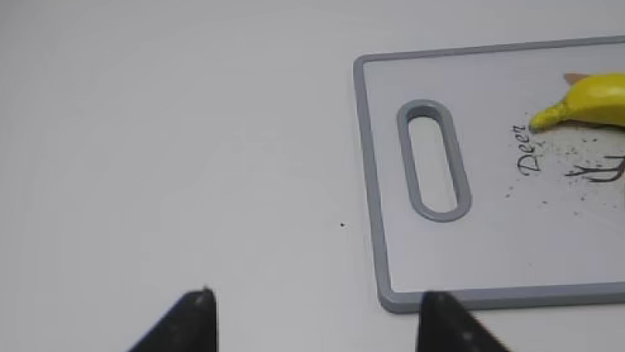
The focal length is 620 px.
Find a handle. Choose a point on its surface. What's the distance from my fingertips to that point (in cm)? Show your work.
Where the fingertips would meet: at (316, 341), depth: about 12.0 cm
Handle: at (430, 109), depth: about 47.0 cm
Forward = object depth - fingertip depth = 47.0 - 12.0 = 35.0 cm
Right of the fingertips: about 9.3 cm
Down from the fingertips: about -8.1 cm
Distance = sqrt(forward^2 + right^2 + down^2) = sqrt(35.0^2 + 9.3^2 + (-8.1)^2) = 37.1 cm
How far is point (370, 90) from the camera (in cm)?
49.1
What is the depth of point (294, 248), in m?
0.406
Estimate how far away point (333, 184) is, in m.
0.438
